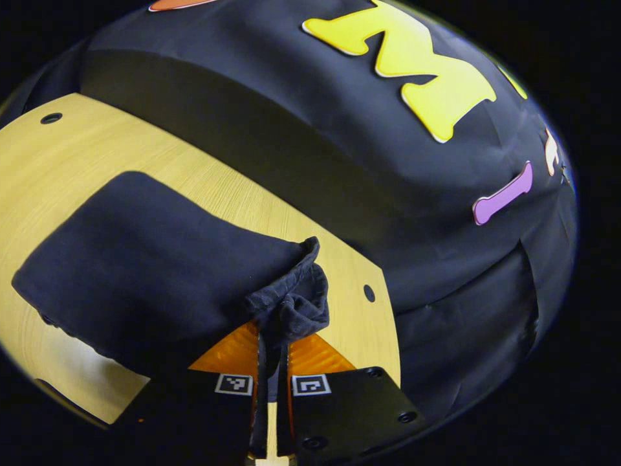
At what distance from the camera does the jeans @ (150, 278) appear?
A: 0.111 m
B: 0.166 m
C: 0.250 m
A

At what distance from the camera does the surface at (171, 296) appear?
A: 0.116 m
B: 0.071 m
A

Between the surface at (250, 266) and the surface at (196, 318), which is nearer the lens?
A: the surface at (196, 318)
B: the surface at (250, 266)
A

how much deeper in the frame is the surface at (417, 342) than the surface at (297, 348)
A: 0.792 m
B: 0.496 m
B

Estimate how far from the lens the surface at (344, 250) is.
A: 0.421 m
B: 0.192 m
A

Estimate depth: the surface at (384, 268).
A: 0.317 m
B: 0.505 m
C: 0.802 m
B

